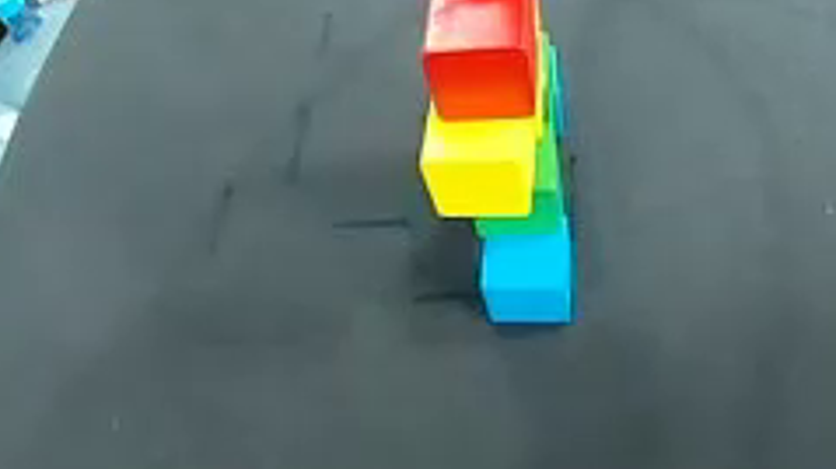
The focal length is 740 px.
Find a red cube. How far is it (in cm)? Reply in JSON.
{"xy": [480, 50], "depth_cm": 19.9}
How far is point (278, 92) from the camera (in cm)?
37.2
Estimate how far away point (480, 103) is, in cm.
21.4
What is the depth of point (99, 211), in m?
0.35
